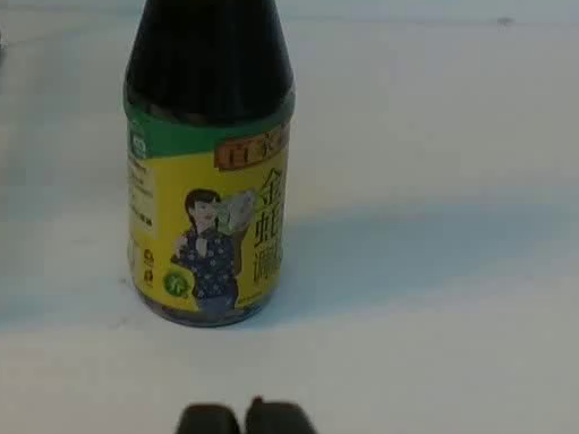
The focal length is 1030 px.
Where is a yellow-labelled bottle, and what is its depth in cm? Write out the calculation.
Pixel: (206, 79)
Edge pixels: (130, 56), (287, 56)
Apparent size = 287 - 130 = 157 px
Actual size ~ 4.7 cm
Depth = focal length * actual size / apparent size = 1030 * 4.7 / 157 = 30.8 cm
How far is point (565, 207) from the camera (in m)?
0.423
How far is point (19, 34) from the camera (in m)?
0.546
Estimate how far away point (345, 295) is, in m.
0.372
